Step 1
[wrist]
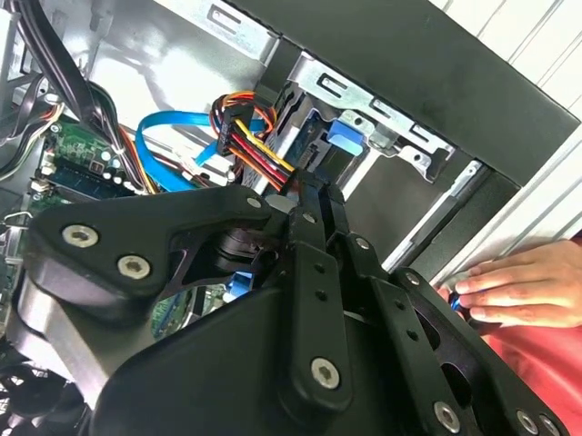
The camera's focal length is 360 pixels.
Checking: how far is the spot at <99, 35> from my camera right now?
224mm.
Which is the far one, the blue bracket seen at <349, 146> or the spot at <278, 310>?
The blue bracket seen at <349, 146>.
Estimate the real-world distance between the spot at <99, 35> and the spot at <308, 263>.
220mm.
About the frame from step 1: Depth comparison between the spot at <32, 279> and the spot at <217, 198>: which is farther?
The spot at <217, 198>.
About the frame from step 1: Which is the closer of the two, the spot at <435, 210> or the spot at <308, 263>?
The spot at <308, 263>.
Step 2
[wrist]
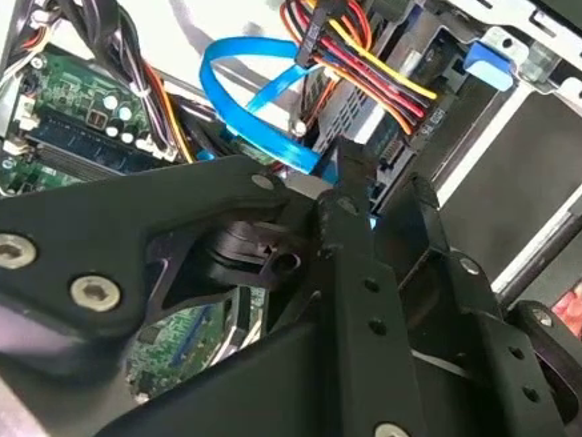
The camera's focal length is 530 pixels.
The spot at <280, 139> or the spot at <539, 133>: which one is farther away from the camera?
The spot at <539, 133>.
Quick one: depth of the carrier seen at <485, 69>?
167mm.
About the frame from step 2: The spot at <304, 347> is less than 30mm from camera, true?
No.
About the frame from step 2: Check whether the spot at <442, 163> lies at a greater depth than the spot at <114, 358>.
Yes.
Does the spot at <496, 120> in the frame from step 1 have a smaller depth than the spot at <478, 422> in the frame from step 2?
No.
